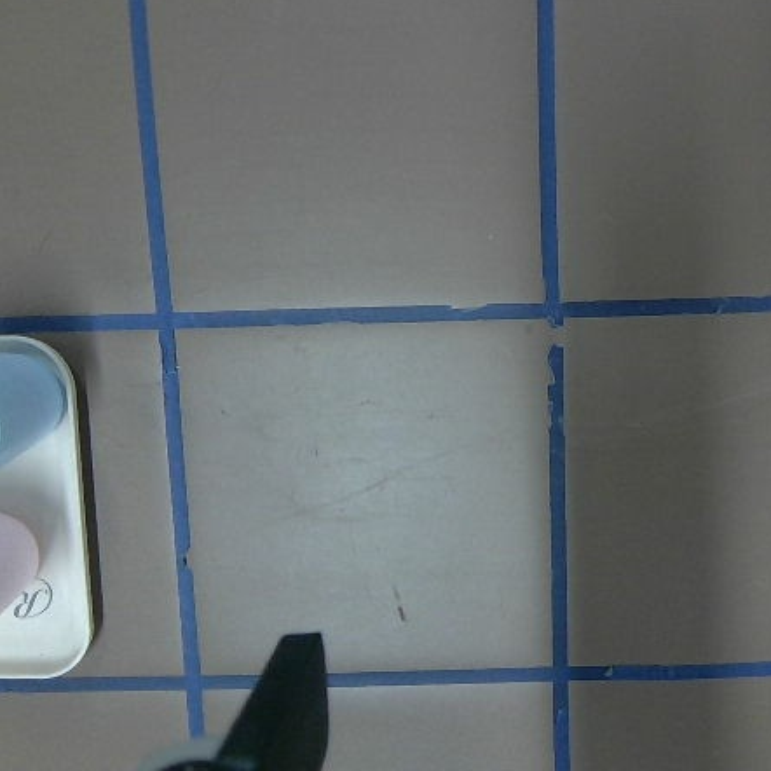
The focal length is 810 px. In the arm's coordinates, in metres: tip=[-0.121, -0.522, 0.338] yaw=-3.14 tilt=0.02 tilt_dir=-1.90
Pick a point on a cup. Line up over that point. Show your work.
Cup: at (2, 396)
Going straight down, the gripper lands at: (525, 396)
Error right in the image ≈ -0.280 m
Error up in the image ≈ 0.016 m
Image right, in the arm's axes = (cos(yaw), sin(yaw)) = (cos(-3.14), sin(-3.14)) = (-1.000, -0.002)
Image up, in the arm's axes = (-sin(yaw), cos(yaw)) = (0.002, -1.000)
Move = error right * image right + error up * image up = -0.280 * (-1.000, -0.002) + 0.016 * (0.002, -1.000) = (0.280, -0.015) m
New position = tip + move = (-0.121, -0.522) + (0.280, -0.015) = (0.159, -0.537) m
Length of the move = sqrt(0.280^2 + (-0.015)^2) = 0.280 m
Lined up already (within 0.02 m)? 0.280 >= 0.02, so no
